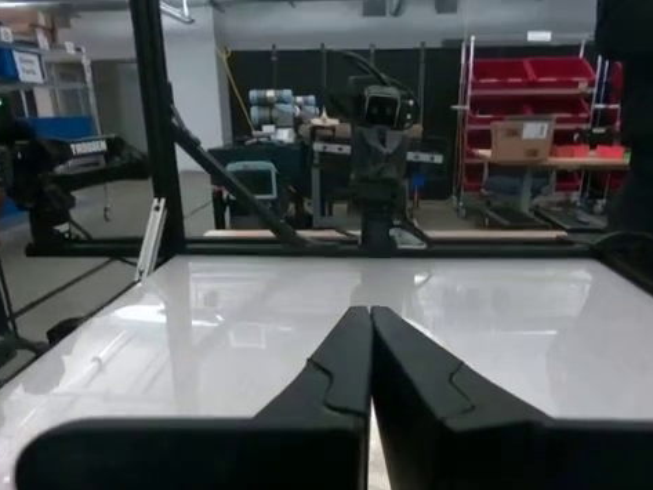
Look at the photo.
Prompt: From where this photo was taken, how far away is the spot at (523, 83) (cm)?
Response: The camera is 361.6 centimetres from the spot at (523, 83).

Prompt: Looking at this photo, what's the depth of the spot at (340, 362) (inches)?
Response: Roughly 2.9 inches from the viewpoint.

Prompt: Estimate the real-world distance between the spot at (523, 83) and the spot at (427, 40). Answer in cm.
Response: It comes to 97.5 centimetres.

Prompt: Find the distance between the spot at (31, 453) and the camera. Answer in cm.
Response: Around 3.5 centimetres.

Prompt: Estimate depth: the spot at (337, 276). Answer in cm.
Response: Close to 67.2 centimetres.

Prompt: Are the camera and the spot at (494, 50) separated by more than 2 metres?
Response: yes

